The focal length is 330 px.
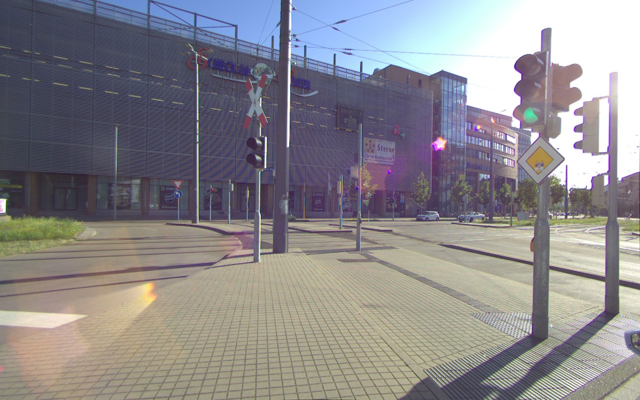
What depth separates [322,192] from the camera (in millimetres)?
52329

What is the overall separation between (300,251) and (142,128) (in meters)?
37.1

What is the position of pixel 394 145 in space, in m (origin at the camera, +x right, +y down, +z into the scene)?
(12.98, -9.94, 59.52)

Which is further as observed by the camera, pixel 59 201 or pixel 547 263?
pixel 59 201

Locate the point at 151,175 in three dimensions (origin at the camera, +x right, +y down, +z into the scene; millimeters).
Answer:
(-21048, -3177, 40312)

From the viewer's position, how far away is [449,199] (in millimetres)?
70885

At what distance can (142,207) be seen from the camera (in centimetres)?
3979

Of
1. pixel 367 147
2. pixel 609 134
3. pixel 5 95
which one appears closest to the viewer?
pixel 609 134

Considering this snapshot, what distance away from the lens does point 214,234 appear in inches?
642

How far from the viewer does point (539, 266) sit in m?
8.97

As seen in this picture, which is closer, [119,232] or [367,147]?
[119,232]

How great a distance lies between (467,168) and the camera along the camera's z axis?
78.5 m

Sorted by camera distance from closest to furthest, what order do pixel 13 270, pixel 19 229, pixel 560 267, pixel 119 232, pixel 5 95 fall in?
pixel 13 270 < pixel 560 267 < pixel 19 229 < pixel 119 232 < pixel 5 95

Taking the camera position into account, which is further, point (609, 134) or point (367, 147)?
point (367, 147)

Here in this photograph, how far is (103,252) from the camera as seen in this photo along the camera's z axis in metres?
9.93

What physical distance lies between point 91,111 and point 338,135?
108 feet

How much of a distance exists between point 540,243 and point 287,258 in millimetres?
13645

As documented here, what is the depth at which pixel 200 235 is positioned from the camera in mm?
15523

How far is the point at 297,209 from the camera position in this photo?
50095mm

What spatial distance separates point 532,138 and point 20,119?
149ft

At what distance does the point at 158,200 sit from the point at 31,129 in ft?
45.4

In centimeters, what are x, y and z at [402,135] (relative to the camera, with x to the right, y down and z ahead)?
(1460, -1165, 5978)

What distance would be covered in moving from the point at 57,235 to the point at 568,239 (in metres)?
25.4
